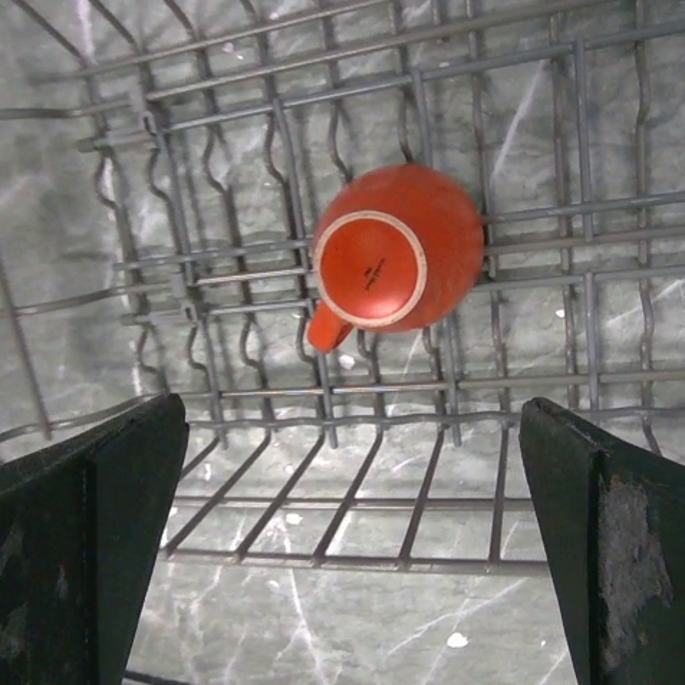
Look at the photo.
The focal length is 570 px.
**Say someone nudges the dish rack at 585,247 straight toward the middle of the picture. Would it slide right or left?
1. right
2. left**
2. left

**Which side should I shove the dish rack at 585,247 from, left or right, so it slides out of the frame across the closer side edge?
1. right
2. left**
2. left

